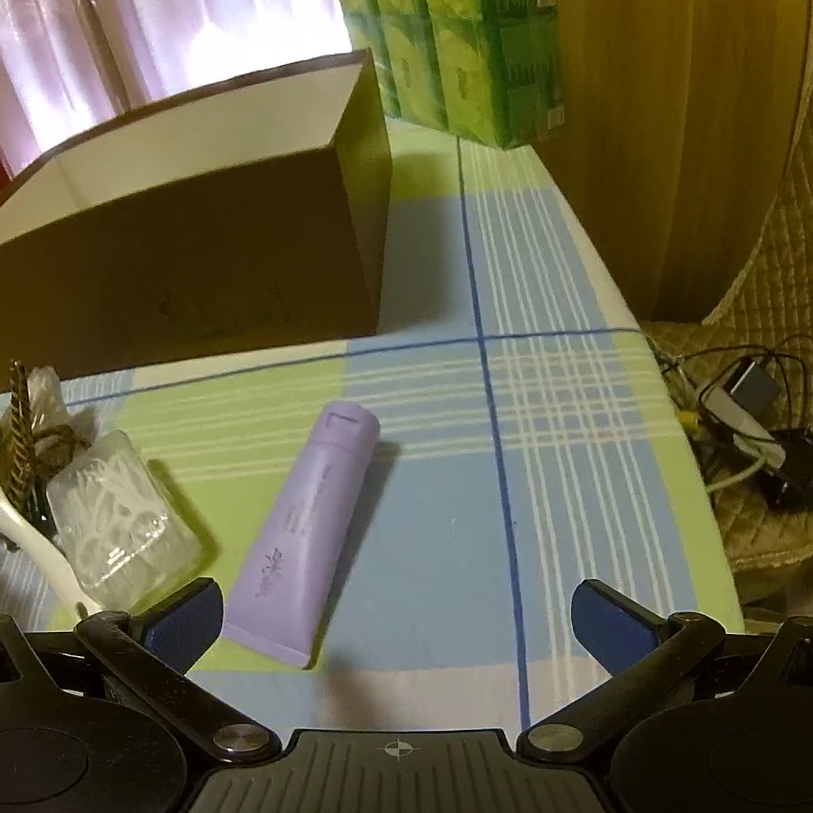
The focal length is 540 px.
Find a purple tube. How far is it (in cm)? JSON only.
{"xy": [273, 610], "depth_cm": 20.3}
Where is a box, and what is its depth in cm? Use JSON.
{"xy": [218, 219], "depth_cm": 24.0}
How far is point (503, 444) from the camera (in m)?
0.249
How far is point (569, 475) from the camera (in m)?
0.233
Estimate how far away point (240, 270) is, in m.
0.267
